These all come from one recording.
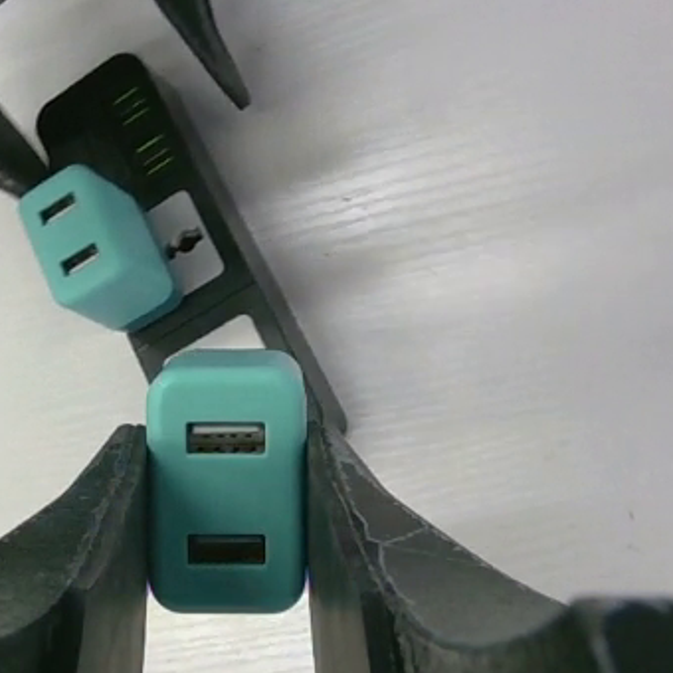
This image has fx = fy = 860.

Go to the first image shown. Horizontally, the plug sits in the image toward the left.
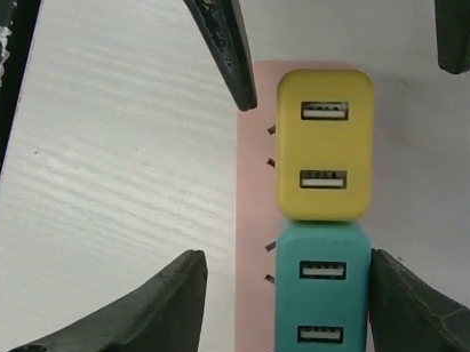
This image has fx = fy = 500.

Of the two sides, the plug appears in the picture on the right.
